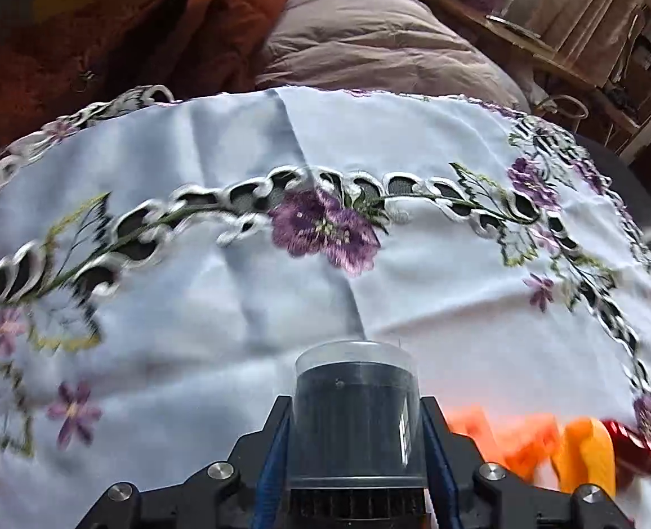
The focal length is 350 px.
### What's the camera depth reading for the spot at [451, 498]?
Somewhere near 6.1 centimeters.

### In terms of distance to the camera, which is greater: the spot at [368, 237] or the spot at [246, 110]?
The spot at [246, 110], I'd say.

### From where this photo was taken, how far away is the spot at [73, 454]?
Looks like 9.5 centimeters.

### How far is the spot at [451, 498] from the spot at [73, 454]?
Just about 13.7 centimeters.

### Which lies at the greater depth: the spot at [544, 369] or the spot at [632, 217]?
The spot at [632, 217], it's more distant.

